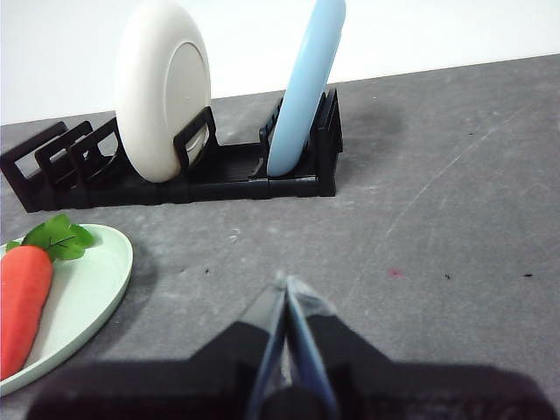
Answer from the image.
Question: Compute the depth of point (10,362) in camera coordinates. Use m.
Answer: approximately 0.269 metres

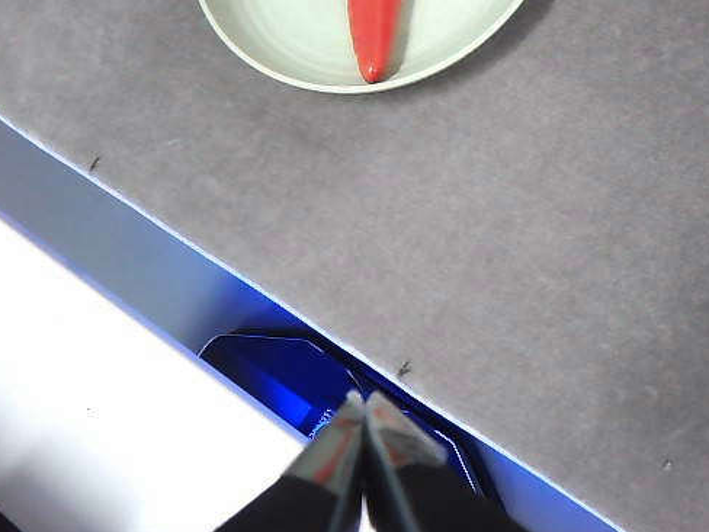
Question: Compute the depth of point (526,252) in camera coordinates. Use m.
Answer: approximately 0.324 metres

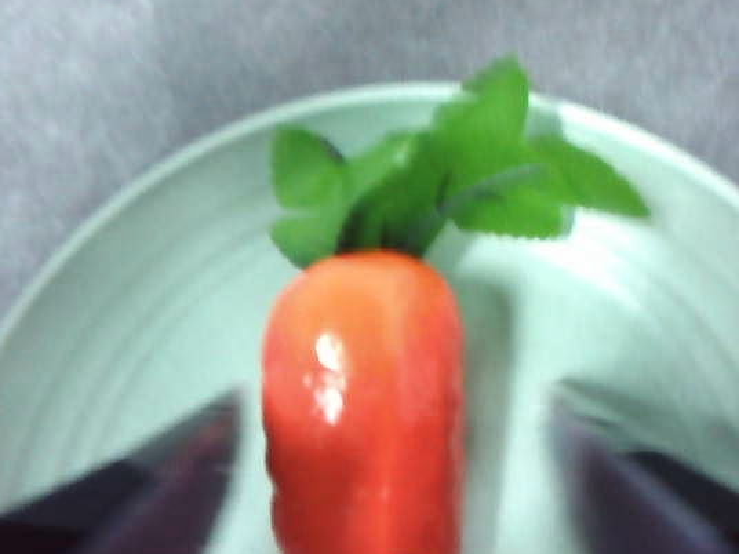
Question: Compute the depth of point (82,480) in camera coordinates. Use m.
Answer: approximately 0.092 metres

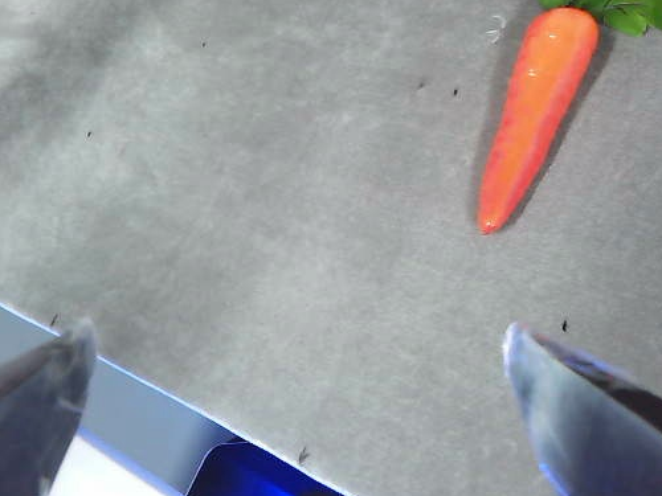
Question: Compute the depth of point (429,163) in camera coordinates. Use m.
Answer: approximately 0.386 metres

